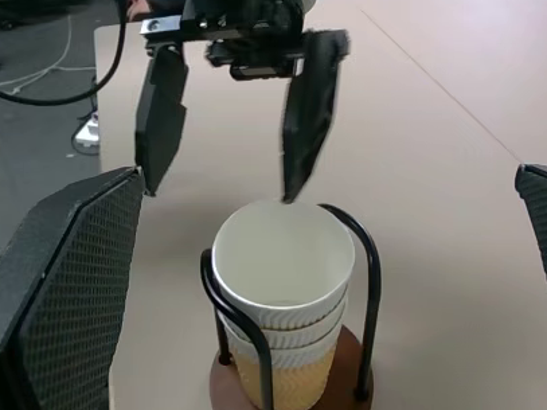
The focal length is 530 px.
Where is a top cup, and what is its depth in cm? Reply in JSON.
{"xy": [282, 256], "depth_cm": 25.7}
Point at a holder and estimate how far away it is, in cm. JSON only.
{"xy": [368, 336], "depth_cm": 27.8}
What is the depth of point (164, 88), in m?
0.28
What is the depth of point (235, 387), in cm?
31.9
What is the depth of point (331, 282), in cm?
24.7
